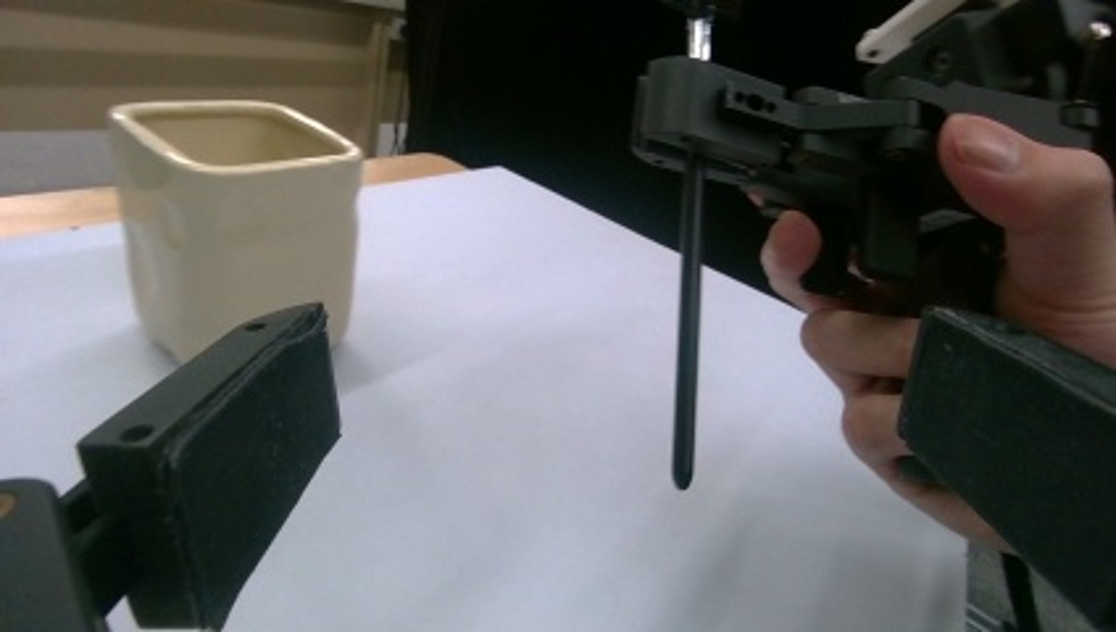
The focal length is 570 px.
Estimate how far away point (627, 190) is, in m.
1.12
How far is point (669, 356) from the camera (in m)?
0.39
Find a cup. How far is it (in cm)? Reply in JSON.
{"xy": [238, 175], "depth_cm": 21.2}
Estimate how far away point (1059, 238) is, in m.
0.15
